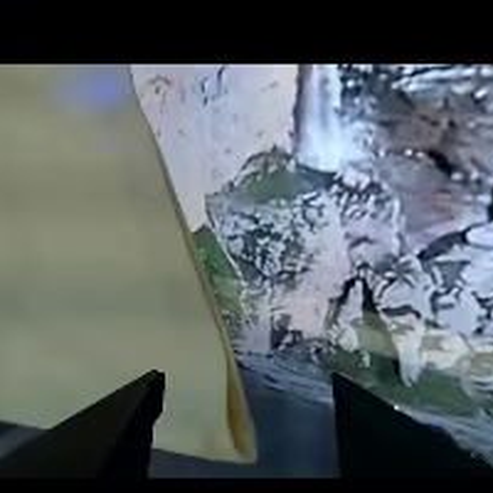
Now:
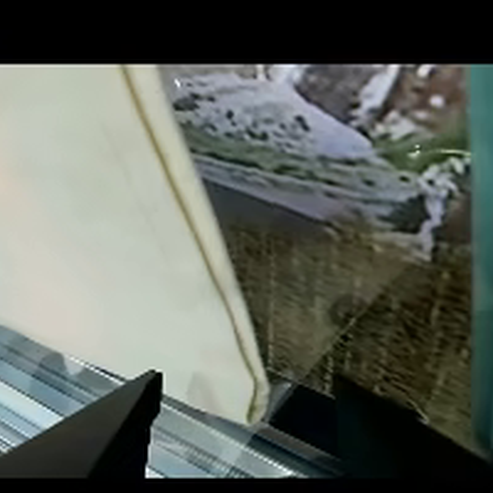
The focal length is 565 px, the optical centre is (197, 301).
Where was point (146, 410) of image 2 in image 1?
on the gripper
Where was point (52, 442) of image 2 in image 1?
on the gripper
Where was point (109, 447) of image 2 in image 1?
on the gripper
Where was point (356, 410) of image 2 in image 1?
on the gripper
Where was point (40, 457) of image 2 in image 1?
on the gripper
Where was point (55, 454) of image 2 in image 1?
on the gripper
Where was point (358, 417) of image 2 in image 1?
on the gripper
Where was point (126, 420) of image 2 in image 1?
on the gripper
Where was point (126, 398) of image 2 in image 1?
on the gripper
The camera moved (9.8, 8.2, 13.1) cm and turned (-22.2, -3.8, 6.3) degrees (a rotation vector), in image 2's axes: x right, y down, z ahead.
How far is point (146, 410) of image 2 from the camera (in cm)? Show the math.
Match in image 1: it moves with the camera, so can't triangulate
Depth by eye ~ 15.1 cm
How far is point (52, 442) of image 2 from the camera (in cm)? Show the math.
Match in image 1: it moves with the camera, so can't triangulate
Depth by eye ~ 11.7 cm
